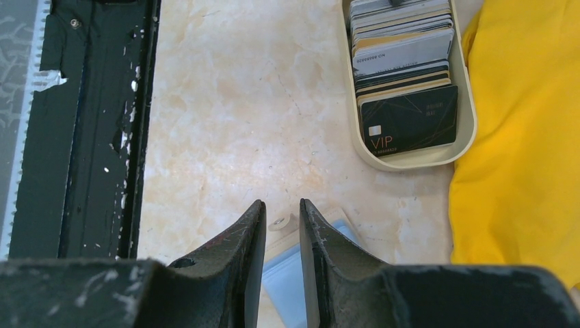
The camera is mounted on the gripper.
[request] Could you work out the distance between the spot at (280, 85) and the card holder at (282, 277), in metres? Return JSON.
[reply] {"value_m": 0.191}
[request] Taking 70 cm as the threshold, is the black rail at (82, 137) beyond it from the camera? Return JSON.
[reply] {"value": false}
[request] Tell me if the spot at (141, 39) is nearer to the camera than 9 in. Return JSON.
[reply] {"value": false}
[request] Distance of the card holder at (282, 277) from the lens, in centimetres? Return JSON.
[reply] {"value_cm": 27.4}
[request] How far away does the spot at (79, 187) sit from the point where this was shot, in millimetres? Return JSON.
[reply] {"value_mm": 309}
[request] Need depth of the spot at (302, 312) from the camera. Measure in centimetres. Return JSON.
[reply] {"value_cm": 26.9}
